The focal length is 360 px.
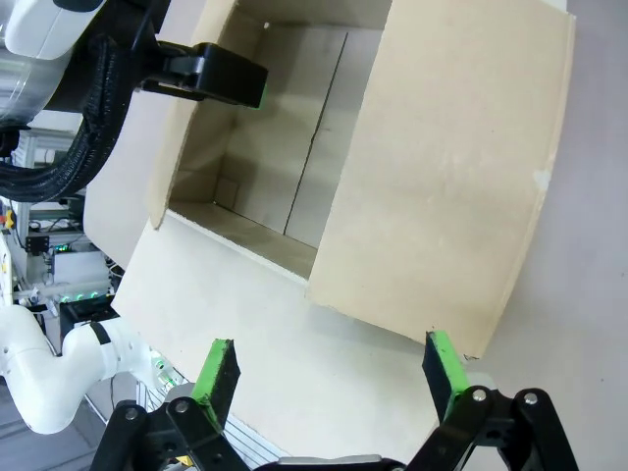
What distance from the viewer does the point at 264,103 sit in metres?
0.40

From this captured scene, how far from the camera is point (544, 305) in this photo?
0.27 m

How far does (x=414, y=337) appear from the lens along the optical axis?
0.21 meters

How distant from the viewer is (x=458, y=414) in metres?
0.09

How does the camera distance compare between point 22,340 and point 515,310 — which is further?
point 22,340

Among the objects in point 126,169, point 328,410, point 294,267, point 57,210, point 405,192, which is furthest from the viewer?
point 57,210

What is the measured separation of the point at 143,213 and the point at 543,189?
21.73 inches

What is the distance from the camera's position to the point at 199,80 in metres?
0.17

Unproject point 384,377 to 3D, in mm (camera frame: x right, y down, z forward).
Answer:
(49, 94, 235)

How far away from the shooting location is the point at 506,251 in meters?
0.19

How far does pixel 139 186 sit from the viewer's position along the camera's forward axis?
1.776ft

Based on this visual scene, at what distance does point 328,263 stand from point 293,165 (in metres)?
0.20

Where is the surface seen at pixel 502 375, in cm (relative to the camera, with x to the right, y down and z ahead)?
(17.9, 12.5, 28.9)

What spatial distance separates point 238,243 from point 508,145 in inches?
9.04

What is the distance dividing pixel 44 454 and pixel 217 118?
3607 millimetres

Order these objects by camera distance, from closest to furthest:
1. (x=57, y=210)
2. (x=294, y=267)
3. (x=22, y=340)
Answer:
(x=294, y=267)
(x=22, y=340)
(x=57, y=210)

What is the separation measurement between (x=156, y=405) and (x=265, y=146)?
75.5cm

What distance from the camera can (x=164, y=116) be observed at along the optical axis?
1.645 ft

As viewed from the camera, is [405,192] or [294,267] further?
[294,267]

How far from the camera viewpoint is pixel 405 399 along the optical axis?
22.5cm

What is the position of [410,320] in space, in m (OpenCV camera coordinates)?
(0.059, 0.047, 0.209)

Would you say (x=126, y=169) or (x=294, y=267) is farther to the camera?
(x=126, y=169)

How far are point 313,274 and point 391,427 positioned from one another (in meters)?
0.12
